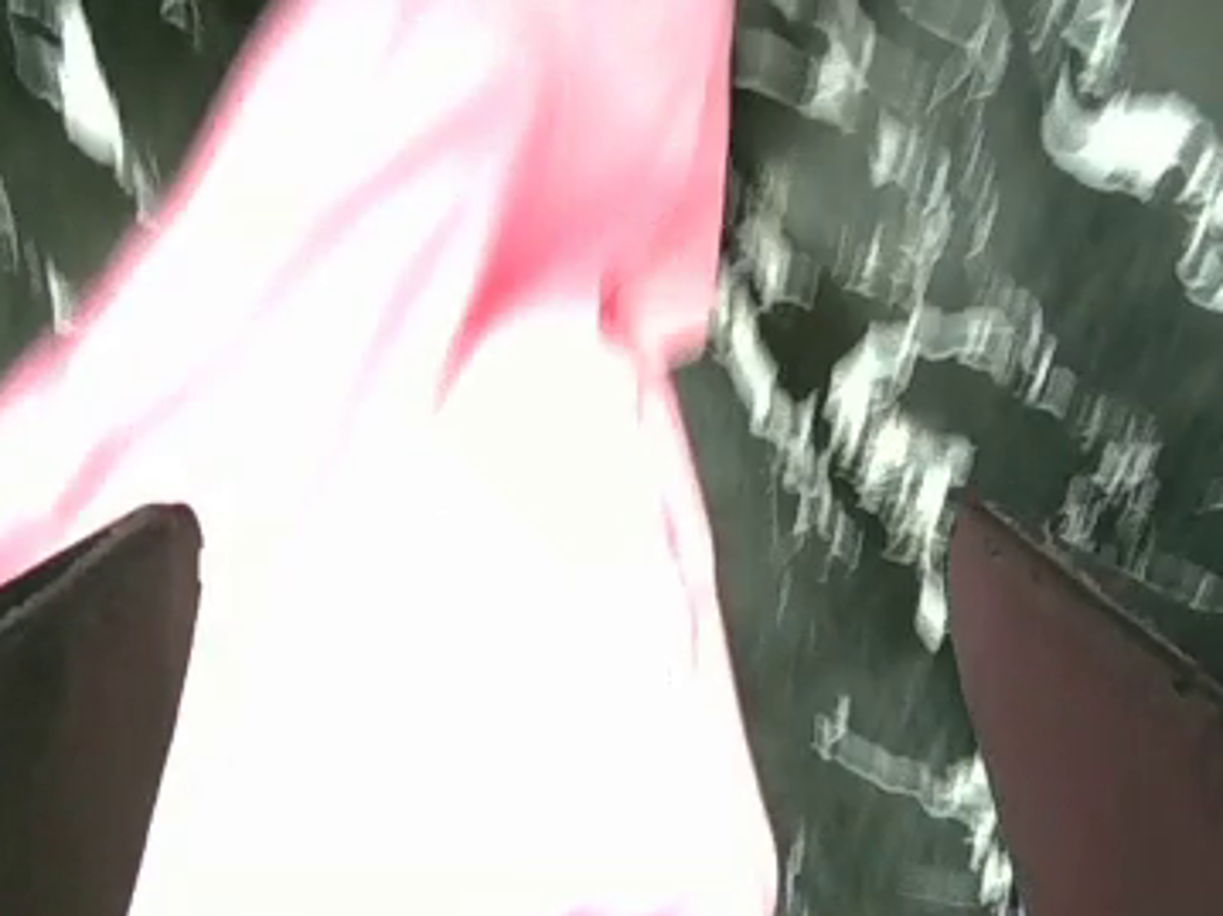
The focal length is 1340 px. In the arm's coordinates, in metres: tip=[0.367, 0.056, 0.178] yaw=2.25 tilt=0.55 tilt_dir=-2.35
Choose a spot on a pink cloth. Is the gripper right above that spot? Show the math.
Pink cloth: pixel (451, 910)
Going straight down, the gripper lands at: (617, 245)
Gap right in the picture ~ -0.047 m
Gap up in the picture ~ -0.198 m
Picture right, in the arm's axes = (cos(yaw), sin(yaw)) = (cos(2.25), sin(2.25)) = (-0.628, 0.778)
Picture up, in the arm's axes = (-sin(yaw), cos(yaw)) = (-0.778, -0.628)
Move = gap right * picture right + gap up * picture up = -0.047 * (-0.628, 0.778) + (-0.198) * (-0.778, -0.628) = (0.184, 0.088) m
Goal = tip + move = (0.367, 0.056) + (0.184, 0.088) = (0.551, 0.144) m
Distance to move = sqrt(0.184**2 + 0.088**2) = 0.204 m
Lined up (within 0.02 m)? 0.204 >= 0.02, so no
